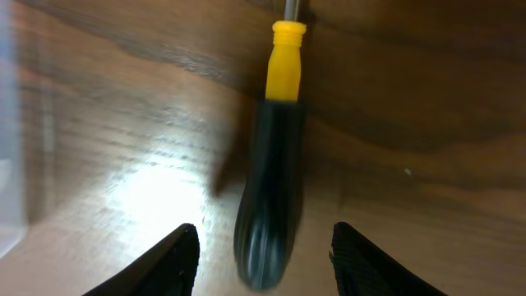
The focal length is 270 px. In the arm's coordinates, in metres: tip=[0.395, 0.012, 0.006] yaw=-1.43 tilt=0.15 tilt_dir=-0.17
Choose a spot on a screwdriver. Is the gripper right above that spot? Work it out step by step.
Screwdriver: pixel (267, 220)
Where the gripper would land: (260, 244)
Gap right in the picture ≈ 0.002 m
Gap up in the picture ≈ 0.010 m
Picture right, in the arm's axes = (cos(yaw), sin(yaw)) = (cos(-1.43), sin(-1.43)) = (0.140, -0.990)
Picture up, in the arm's axes = (-sin(yaw), cos(yaw)) = (0.990, 0.140)
Move = gap right × picture right + gap up × picture up = 0.002 × (0.140, -0.990) + 0.010 × (0.990, 0.140) = (0.010, -0.001) m
Goal = tip + move = (0.395, 0.012) + (0.010, -0.001) = (0.405, 0.011) m
Length of the move = √(0.010² + (-0.001)²) = 0.010 m
Lined up (within 0.02 m)? 0.010 < 0.02, so yes
